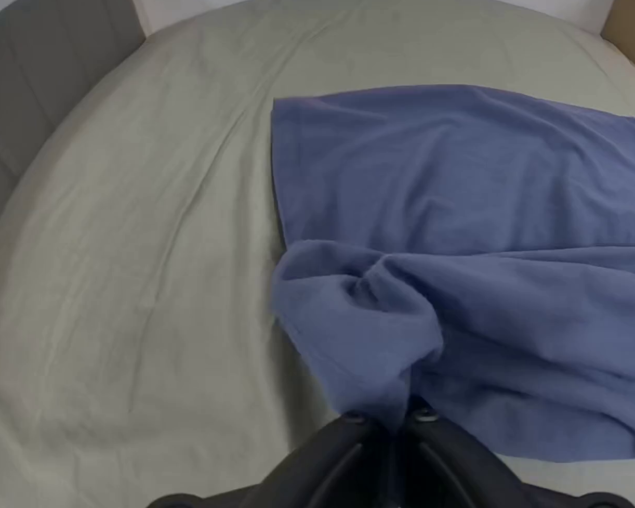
### Give me the range from the camera to the spot at 208,472. Measure in cm. Return JSON.
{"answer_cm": 11.8}

### Find the distance between the spot at 262,82 and the camera. Measure in cm. Return JSON.
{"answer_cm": 28.8}

### I need the actual distance from the spot at 357,445 to the spot at 445,73, not the on-screen one. Measure in cm. Return JSON.
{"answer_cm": 33.7}

### I'd like the distance from the camera to the spot at 357,445. Measure in cm. Return JSON.
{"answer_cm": 7.0}

